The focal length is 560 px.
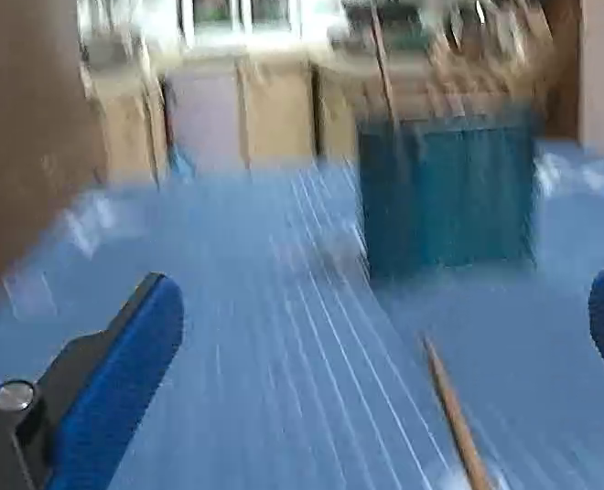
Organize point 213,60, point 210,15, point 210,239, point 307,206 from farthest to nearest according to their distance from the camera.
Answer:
point 210,15 → point 213,60 → point 307,206 → point 210,239

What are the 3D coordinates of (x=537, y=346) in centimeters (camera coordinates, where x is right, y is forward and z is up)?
(15.2, 34.7, -7.3)

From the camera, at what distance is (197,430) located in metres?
0.31

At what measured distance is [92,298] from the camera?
0.47 meters

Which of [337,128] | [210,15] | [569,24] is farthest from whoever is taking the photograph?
[210,15]

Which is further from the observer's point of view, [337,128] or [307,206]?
[337,128]

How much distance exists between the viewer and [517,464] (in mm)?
253

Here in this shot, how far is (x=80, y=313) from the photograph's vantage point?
0.44m

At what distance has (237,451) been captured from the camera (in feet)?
0.95

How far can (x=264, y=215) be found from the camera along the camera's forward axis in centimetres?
64.9

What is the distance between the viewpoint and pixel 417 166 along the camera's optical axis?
1.309 ft

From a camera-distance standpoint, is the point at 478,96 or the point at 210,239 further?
the point at 478,96

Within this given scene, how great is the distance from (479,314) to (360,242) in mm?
179

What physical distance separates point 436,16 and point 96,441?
2461 mm

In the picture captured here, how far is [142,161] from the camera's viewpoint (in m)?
2.09

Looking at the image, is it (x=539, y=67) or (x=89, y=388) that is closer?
(x=89, y=388)

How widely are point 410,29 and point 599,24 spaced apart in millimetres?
922

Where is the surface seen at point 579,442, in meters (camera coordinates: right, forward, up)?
(0.137, 0.255, -0.110)

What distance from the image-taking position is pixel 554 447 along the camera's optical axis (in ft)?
0.85

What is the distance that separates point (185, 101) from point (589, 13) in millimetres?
2182

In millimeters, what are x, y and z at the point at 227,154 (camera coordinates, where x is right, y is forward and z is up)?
(-418, 3087, 494)

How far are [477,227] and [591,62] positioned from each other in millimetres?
1256

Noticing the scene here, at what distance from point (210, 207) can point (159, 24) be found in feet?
9.51
